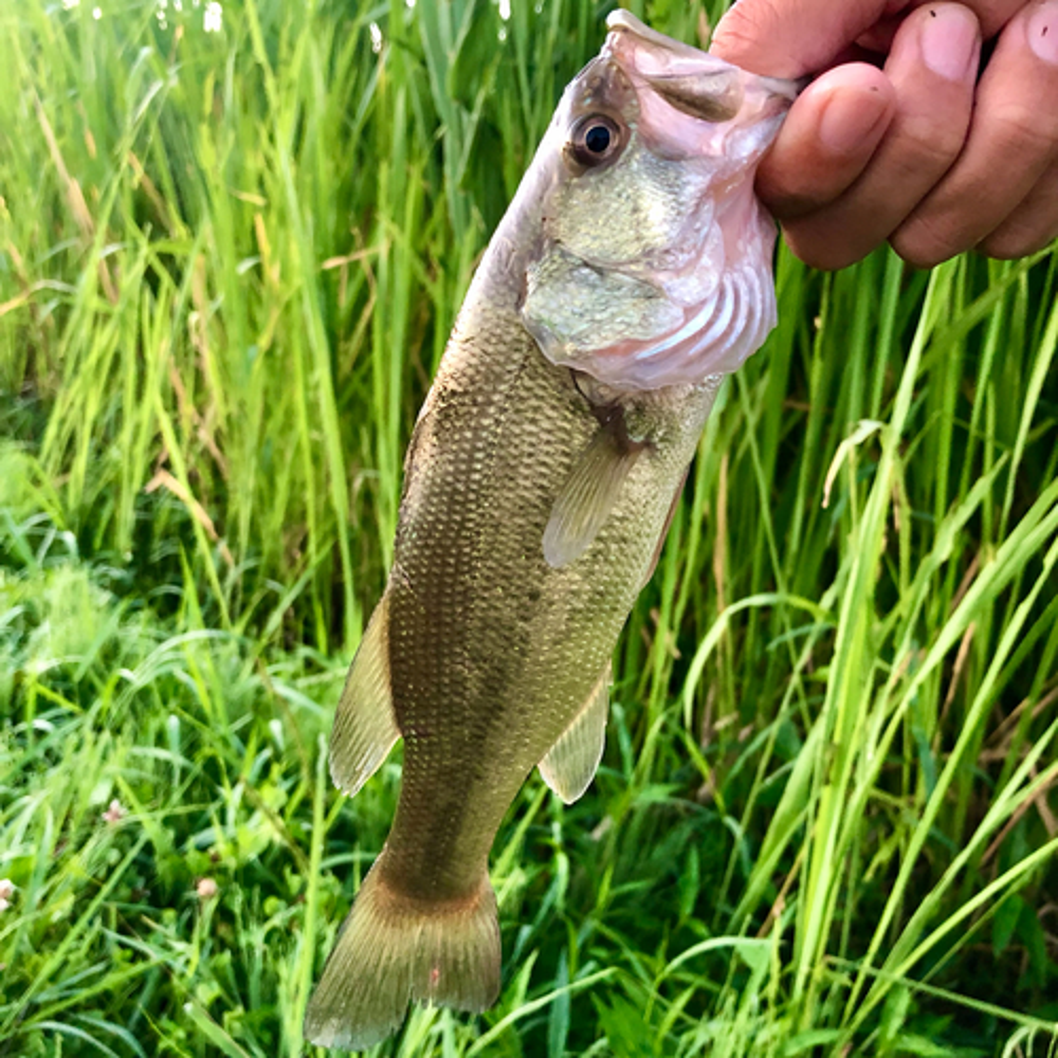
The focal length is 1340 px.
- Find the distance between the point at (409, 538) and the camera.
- 284 millimetres
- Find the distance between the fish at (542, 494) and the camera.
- 275 millimetres
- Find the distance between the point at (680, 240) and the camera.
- 270 millimetres
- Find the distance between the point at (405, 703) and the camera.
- 295 millimetres
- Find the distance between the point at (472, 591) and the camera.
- 284 millimetres
